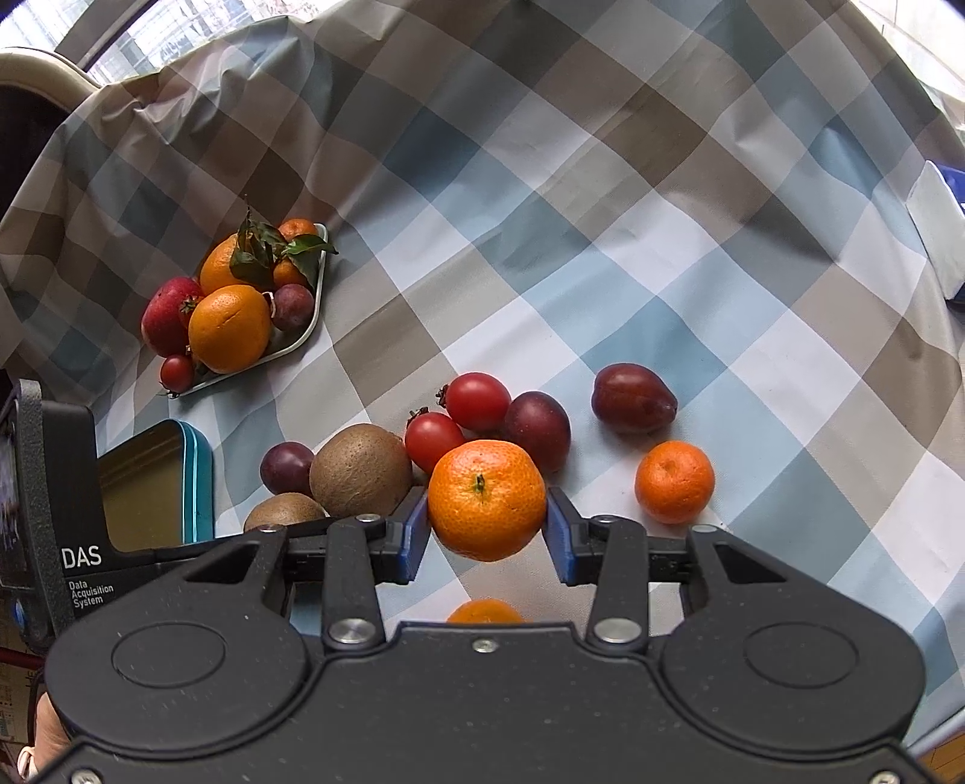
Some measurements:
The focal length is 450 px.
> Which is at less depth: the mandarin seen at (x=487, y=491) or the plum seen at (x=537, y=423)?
mandarin
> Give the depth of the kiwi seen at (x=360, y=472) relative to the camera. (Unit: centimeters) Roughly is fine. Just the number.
23
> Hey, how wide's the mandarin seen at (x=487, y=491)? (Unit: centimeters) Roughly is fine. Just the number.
3
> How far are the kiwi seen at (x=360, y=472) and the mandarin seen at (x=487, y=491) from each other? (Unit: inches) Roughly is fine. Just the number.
5
